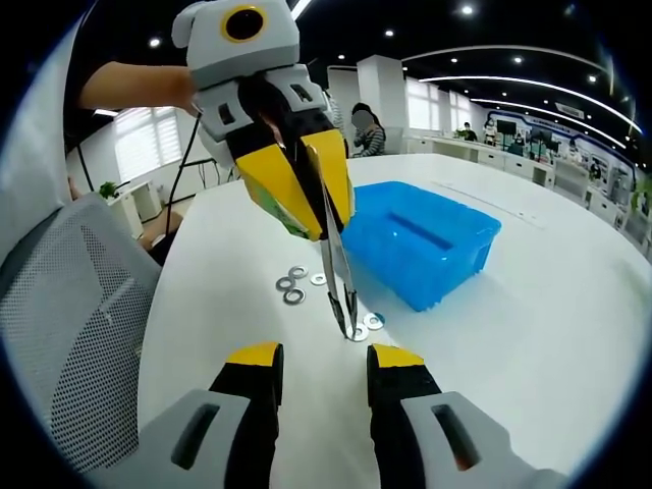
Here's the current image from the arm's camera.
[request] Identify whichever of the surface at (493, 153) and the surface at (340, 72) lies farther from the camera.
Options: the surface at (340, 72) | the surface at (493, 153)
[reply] the surface at (340, 72)
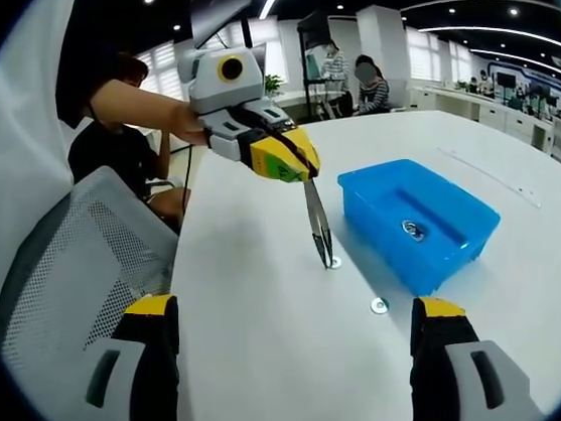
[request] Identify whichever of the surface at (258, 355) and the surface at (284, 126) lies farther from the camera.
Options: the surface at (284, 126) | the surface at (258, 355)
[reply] the surface at (284, 126)
